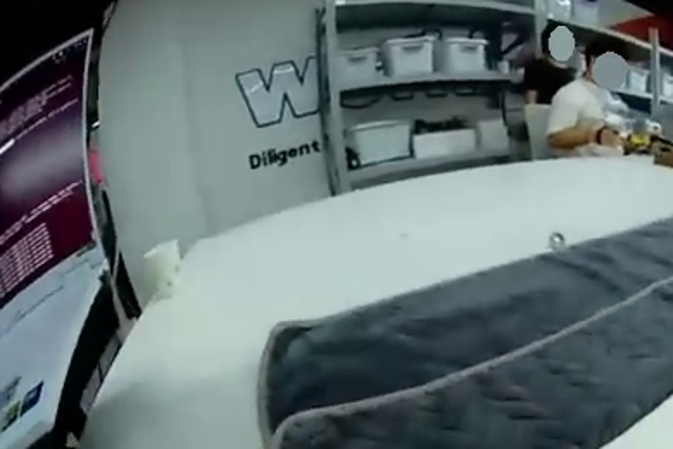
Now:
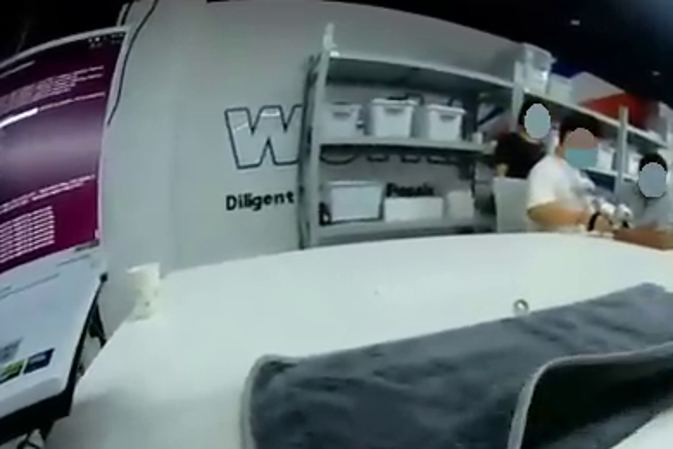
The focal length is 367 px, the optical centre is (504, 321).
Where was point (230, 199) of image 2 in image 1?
[253, 158]
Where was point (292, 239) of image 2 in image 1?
[322, 186]
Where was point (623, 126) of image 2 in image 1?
[655, 48]
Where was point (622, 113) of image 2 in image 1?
[652, 35]
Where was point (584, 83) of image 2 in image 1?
[609, 6]
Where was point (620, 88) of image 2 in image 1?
[648, 10]
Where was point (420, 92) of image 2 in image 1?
[438, 27]
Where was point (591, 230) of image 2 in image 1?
[628, 154]
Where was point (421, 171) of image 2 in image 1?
[449, 105]
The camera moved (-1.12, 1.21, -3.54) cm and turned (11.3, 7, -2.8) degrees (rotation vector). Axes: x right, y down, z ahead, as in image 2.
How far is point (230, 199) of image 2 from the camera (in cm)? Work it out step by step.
Match in image 1: (253, 158)
Lens distortion: too large to triangulate
Estimated depth ~ 191.8 cm
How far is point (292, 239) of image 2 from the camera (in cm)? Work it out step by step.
Match in image 1: (322, 186)
Lens distortion: too large to triangulate
Estimated depth ~ 231.3 cm
